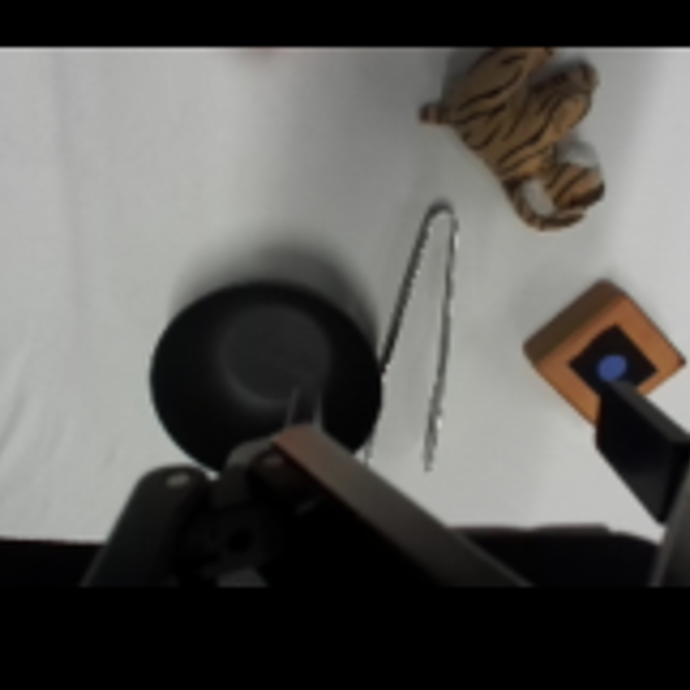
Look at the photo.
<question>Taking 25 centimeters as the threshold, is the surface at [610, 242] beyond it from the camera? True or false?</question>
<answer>true</answer>
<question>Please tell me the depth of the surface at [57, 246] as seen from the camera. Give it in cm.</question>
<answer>Roughly 41.1 centimeters.</answer>
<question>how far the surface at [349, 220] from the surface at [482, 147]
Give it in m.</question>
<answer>Looks like 0.114 meters.</answer>
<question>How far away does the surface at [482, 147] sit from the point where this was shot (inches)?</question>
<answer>Looks like 13.4 inches.</answer>
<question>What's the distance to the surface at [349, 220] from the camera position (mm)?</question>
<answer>It's roughly 403 millimeters from the lens.</answer>
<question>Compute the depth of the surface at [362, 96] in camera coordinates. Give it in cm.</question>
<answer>Looks like 36.7 centimeters.</answer>
